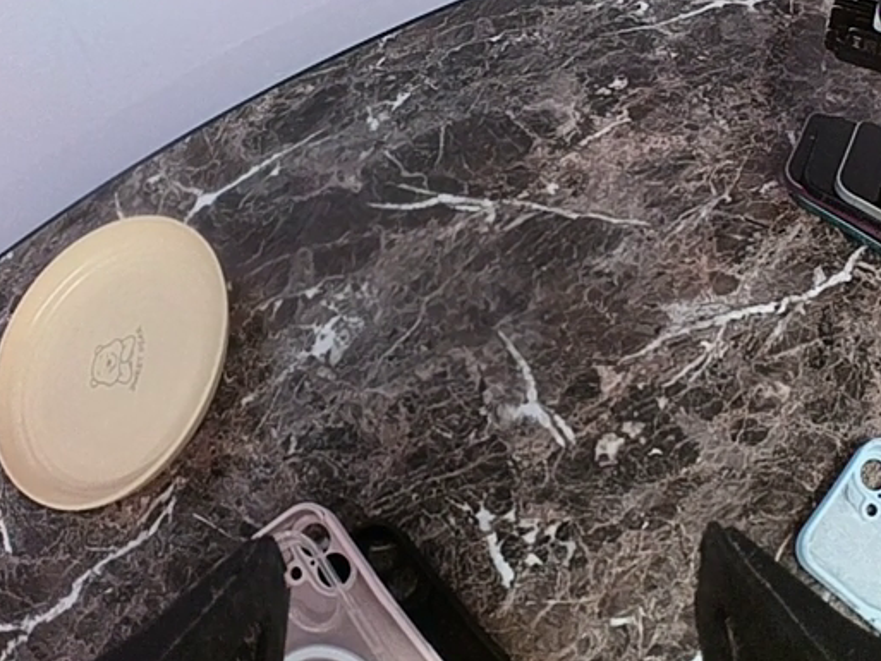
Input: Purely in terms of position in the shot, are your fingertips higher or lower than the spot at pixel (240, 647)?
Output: higher
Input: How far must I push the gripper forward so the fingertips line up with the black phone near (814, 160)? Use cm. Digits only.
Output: 25
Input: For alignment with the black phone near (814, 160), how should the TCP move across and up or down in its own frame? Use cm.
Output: right 20 / up 1
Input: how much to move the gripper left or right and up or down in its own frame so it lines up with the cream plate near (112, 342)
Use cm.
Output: left 24 / down 10
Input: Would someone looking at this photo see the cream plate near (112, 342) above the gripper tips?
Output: yes
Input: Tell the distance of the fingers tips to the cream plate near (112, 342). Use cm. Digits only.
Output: 34
